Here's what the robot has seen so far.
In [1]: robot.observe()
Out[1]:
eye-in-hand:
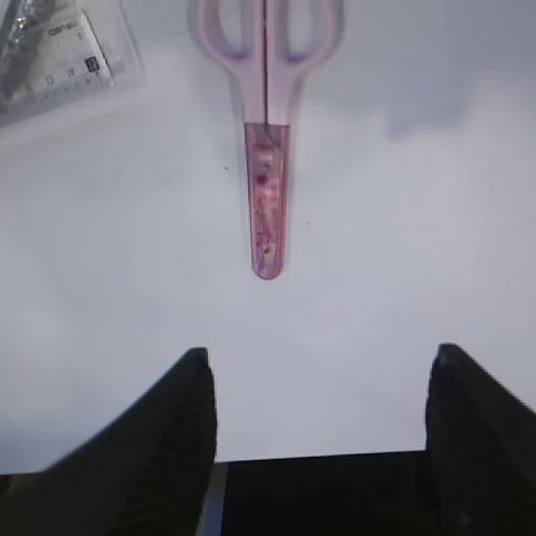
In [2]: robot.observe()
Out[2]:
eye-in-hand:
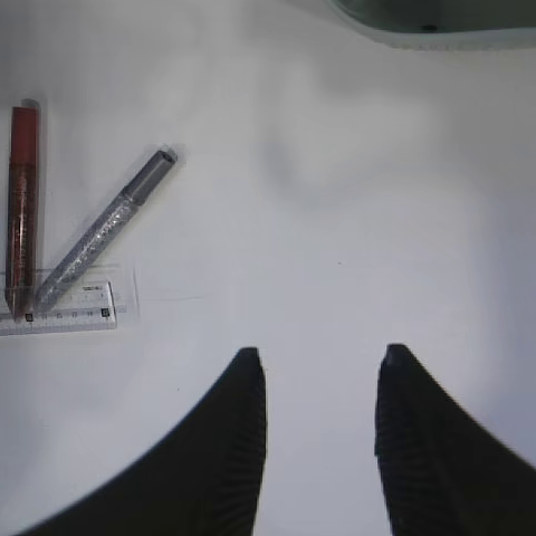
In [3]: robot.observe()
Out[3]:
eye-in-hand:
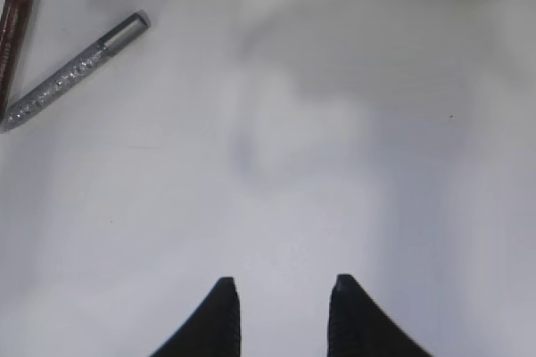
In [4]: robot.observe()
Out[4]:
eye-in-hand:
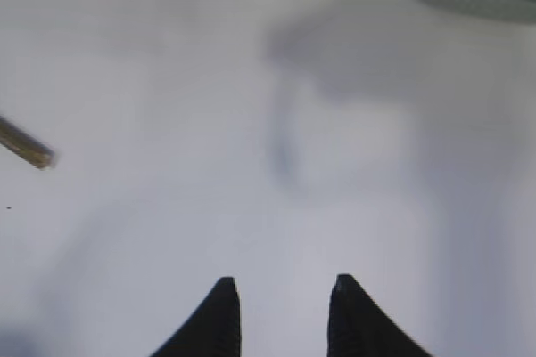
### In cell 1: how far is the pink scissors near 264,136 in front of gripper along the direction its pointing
Estimated 12.0 cm.

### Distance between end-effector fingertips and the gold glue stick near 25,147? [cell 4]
Something like 31.4 cm.

